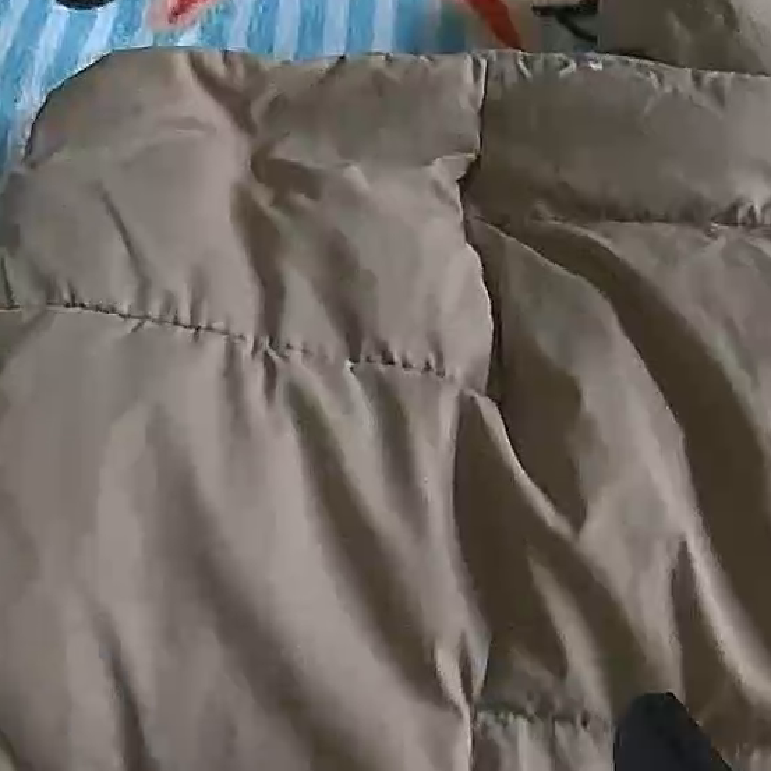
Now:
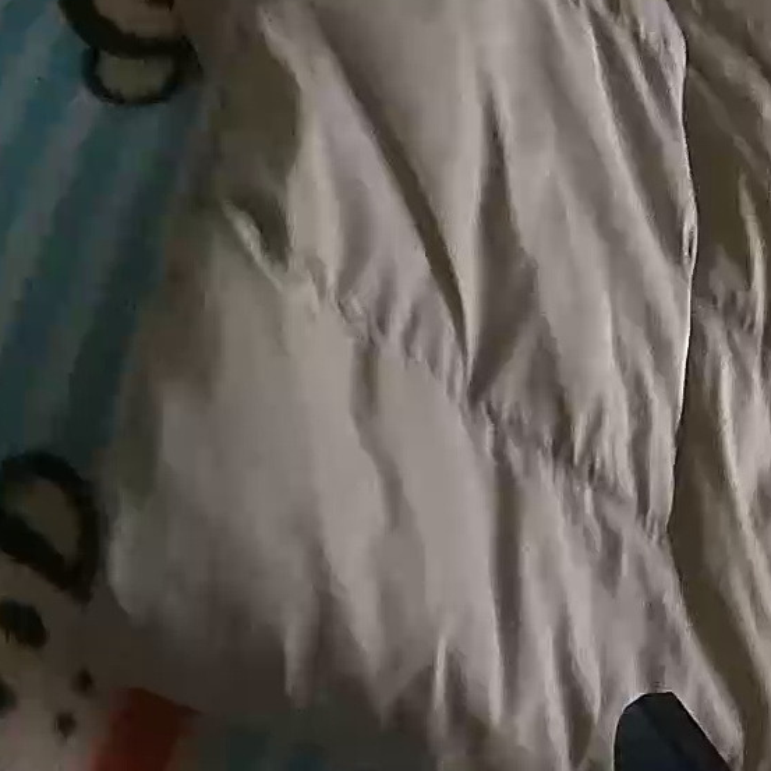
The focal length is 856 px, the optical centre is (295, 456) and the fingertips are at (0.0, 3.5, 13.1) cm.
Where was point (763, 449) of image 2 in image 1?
out of view
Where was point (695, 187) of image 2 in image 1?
[468, 572]
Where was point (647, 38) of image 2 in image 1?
[402, 363]
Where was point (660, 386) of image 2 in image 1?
out of view
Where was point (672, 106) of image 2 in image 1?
[425, 467]
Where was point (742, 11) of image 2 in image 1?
[604, 187]
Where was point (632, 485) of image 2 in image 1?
out of view
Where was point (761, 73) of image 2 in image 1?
[609, 299]
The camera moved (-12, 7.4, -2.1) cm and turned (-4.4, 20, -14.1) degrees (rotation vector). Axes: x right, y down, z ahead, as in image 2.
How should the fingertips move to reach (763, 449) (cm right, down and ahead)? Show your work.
Match in image 1: out of view, so can't triangulate
Depth by eye ~ 17.6 cm
Right of the camera ~ 10.8 cm
Down from the camera ~ -0.2 cm
From the fingertips = (right, down, depth) - fingertips = (10.8, -0.2, 17.6) - (0.0, 3.5, 13.1) = (10.8, -3.7, 4.5) cm
Between the fingers? no
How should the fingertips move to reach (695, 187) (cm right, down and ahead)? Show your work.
Match in image 1: (468, 572)
Lens distortion: too large to triangulate
Depth by eye ~ 18.2 cm
Right of the camera ~ 9.6 cm
Down from the camera ~ -6.5 cm
From the fingertips = (right, down, depth) - fingertips = (9.6, -6.5, 18.2) - (0.0, 3.5, 13.1) = (9.6, -10.0, 5.1) cm
Between the fingers? no
